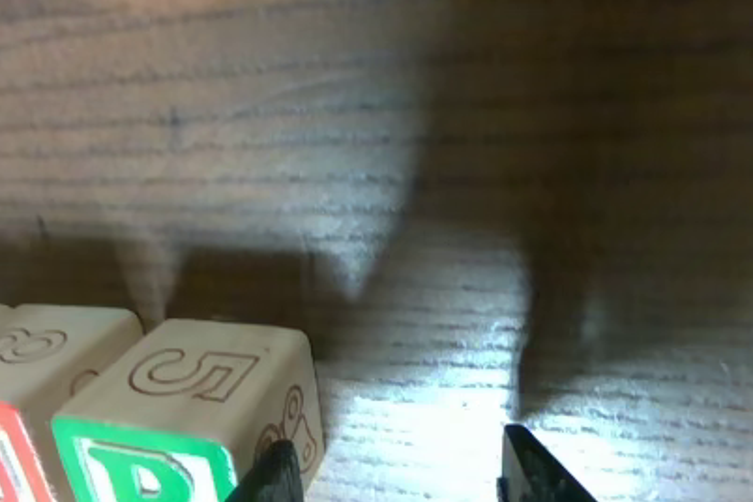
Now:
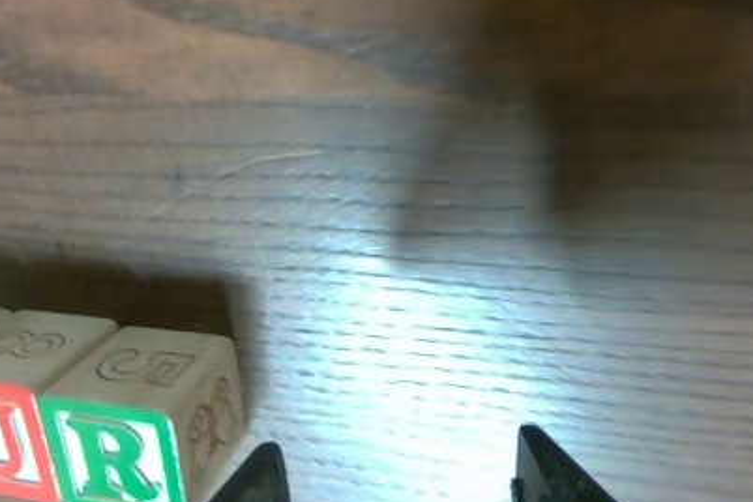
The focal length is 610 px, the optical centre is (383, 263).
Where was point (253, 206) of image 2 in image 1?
[275, 155]
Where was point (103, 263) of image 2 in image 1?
[95, 242]
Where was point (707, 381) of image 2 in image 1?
out of view
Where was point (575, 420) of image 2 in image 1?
[733, 435]
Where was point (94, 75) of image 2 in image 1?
out of view
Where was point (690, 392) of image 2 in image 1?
out of view
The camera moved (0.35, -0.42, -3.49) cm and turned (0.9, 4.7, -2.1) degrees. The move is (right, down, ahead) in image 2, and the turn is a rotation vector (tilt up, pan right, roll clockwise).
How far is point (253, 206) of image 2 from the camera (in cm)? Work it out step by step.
Same point in image 1: (275, 155)
Lens distortion: small
With the camera's turn undone = (275, 155) rotated by (-0.9, -4.7, 2.1) degrees = (227, 158)
Parallax in y = 158 - 206 = -48 px
Pixels from centre = 158 - 263 = -105 px
Depth = (focal length × move down - pixels from centre × move ahead) / parallax = (610 × (-0.42) - (-105) × (-3.49)) / (-48) = (-256.2 - 366.45) / (-48) = -622.65 / (-48) = 13.0 cm
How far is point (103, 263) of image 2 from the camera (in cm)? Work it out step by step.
Same point in image 1: (95, 242)
Lens distortion: small
With the camera's turn undone = (95, 242) rotated by (-0.9, -4.7, 2.1) degrees = (32, 239)
Parallax in x = 32 - 103 = -71 px
Pixels from centre = 32 - 383 = -351 px
Depth = (focal length × move right - pixels from centre × move ahead) / parallax = (610 × 0.35 - (-351) × (-3.49)) / (-71) = (213.5 - 1224.99) / (-71) = -1011.49 / (-71) = 14.2 cm
